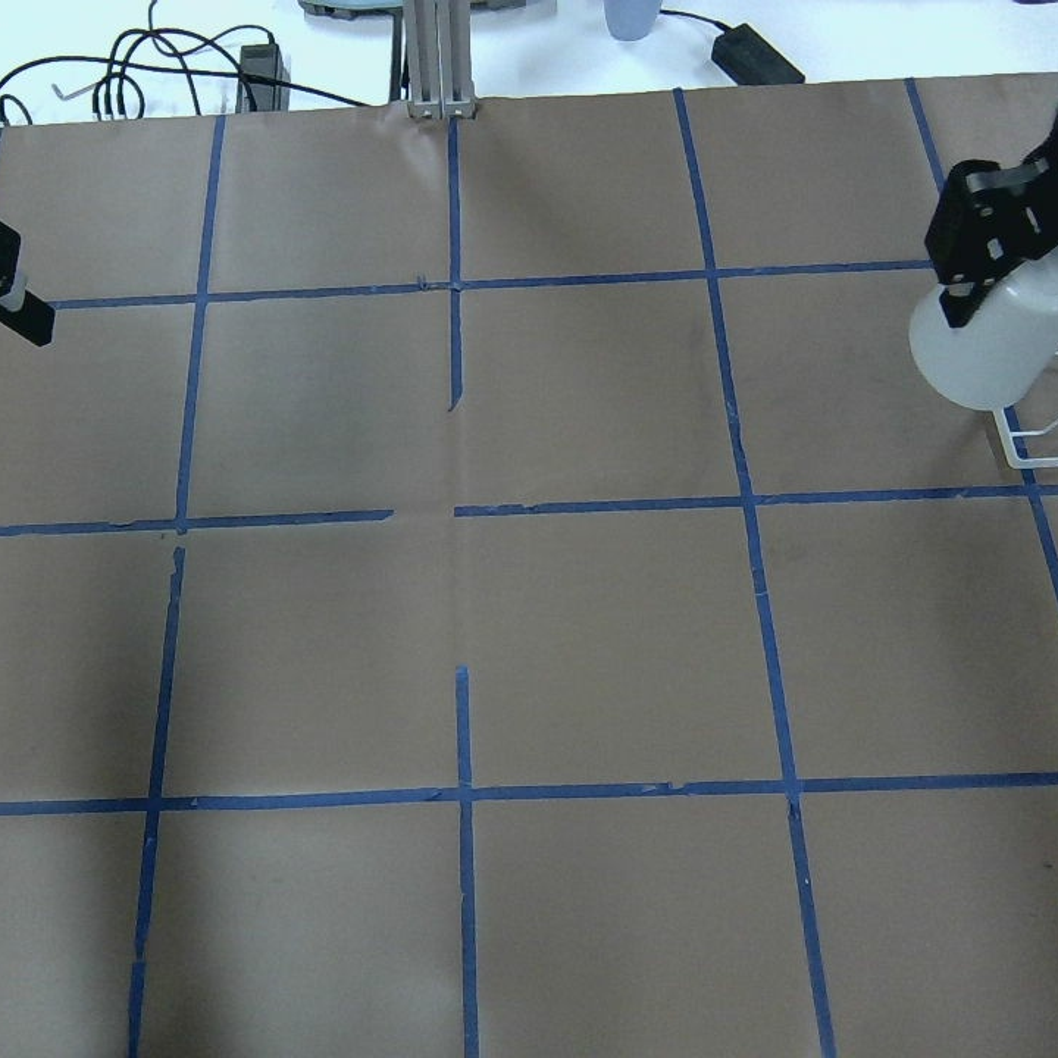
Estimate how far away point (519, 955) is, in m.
0.736
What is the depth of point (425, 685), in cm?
82.6
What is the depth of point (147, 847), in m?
0.780
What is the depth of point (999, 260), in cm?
49.5
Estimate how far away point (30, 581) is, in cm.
87.9
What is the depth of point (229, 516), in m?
0.898
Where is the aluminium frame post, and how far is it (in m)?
(438, 33), 0.968 m
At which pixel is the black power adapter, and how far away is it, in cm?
(265, 60), 121.9 cm
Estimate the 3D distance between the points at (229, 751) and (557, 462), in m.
0.368
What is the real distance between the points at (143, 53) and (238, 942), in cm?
101.3
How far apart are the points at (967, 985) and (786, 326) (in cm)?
55.4
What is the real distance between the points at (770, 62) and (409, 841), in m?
0.937
